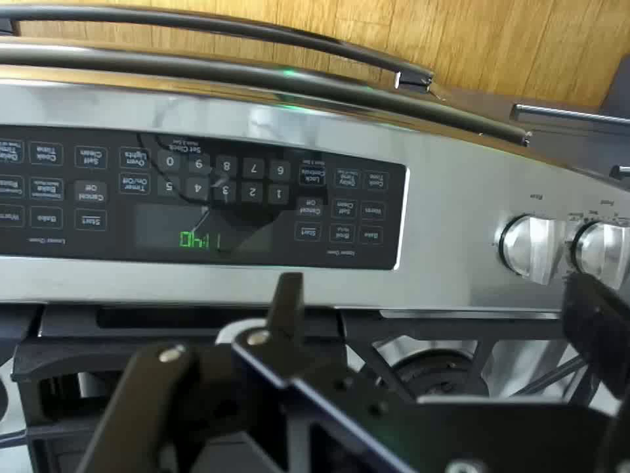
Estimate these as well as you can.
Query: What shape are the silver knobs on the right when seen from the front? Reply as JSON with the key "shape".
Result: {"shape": "round"}
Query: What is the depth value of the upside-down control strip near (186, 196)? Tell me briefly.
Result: The depth of the upside-down control strip near (186, 196) is 34.2 centimeters.
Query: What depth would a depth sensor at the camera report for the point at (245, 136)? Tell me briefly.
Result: The point at (245, 136) sits 33.8 centimeters from the camera.
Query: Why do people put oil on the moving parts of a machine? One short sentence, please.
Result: Oil reduces friction and wear between the parts.
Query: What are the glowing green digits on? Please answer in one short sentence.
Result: The green digits are on a black control panel.
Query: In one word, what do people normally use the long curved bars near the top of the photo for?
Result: Opening
